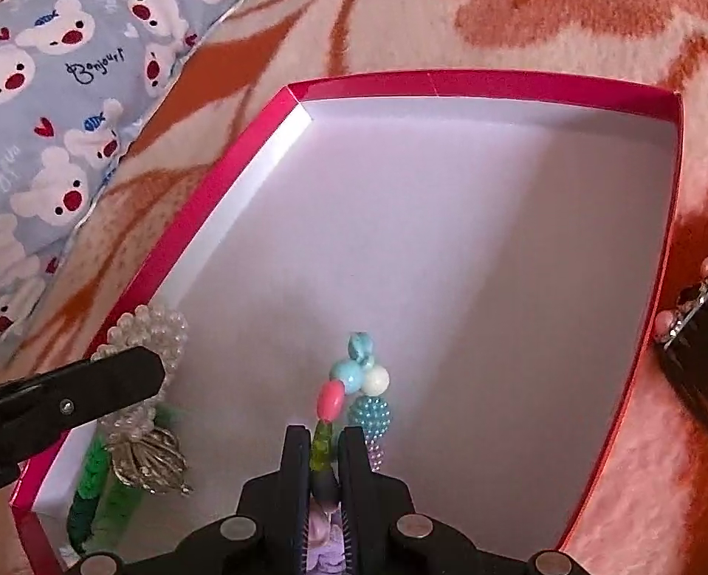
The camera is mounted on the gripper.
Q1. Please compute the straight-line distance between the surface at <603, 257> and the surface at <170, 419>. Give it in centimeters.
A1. About 18.5 centimeters.

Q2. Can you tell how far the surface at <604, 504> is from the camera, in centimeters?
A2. About 10.2 centimeters.

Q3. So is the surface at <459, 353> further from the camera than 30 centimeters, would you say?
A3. No.

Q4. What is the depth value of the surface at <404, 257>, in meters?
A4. About 0.175 meters.

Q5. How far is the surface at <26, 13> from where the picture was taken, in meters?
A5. About 0.290 meters.

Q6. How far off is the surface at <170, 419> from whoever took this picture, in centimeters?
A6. About 18.4 centimeters.

